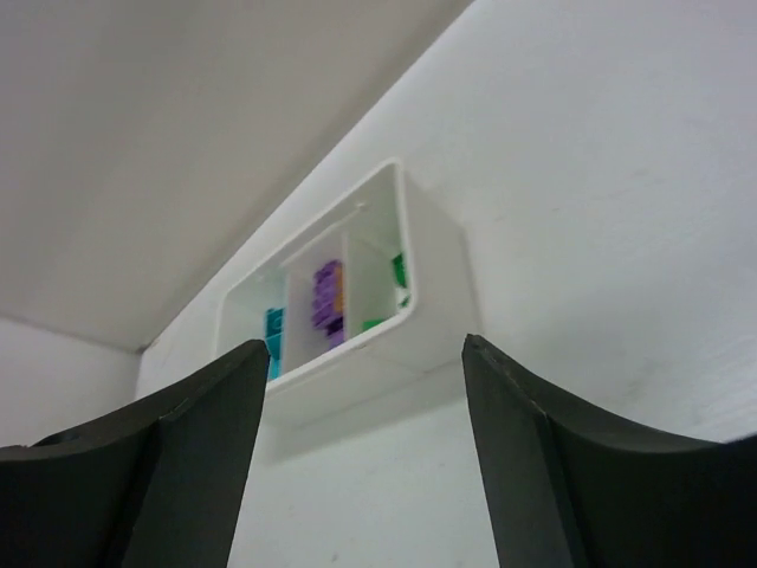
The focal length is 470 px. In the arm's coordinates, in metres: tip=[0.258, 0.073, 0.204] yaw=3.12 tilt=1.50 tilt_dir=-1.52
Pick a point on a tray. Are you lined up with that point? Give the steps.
Tray: at (402, 356)
Going straight down, the gripper lands at: (615, 452)
Offset right in the image ≈ -0.107 m
Offset up in the image ≈ 0.079 m
Image right, in the arm's axes = (cos(yaw), sin(yaw)) = (cos(3.12), sin(3.12)) = (-1.000, 0.022)
Image up, in the arm's axes = (-sin(yaw), cos(yaw)) = (-0.022, -1.000)
Move = offset right · image right + offset up · image up = -0.107 · (-1.000, 0.022) + 0.079 · (-0.022, -1.000) = (0.105, -0.081) m
Target = tip + move = (0.258, 0.073) + (0.105, -0.081) = (0.363, -0.008) m
Length of the move = √(0.105² + (-0.081)²) = 0.133 m
Lined up (within 0.02 m)? 0.133 ≥ 0.02, so no
